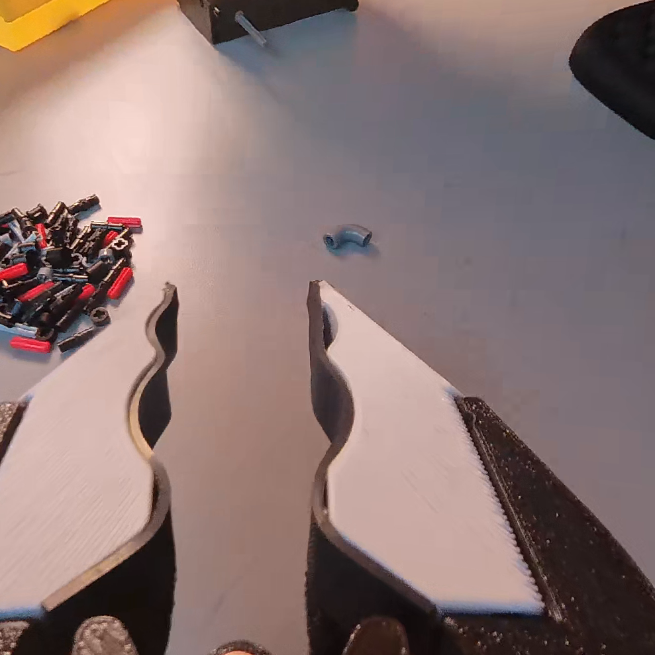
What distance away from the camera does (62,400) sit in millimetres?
88

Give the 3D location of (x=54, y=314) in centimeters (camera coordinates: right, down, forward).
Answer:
(-11.4, -0.5, 20.5)

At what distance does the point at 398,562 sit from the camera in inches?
2.71

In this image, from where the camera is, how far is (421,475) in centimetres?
8.2

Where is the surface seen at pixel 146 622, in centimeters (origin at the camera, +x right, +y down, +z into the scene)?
(-5.5, 8.8, 15.0)

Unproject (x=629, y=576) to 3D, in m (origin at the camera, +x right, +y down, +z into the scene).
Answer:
(0.037, 0.031, 0.072)

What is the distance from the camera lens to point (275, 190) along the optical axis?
0.269m

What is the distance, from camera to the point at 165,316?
12.0 cm

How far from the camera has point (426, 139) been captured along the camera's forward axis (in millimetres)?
300

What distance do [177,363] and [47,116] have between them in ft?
0.621

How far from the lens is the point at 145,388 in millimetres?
94

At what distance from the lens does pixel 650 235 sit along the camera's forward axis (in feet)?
0.879

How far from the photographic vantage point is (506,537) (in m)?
0.074
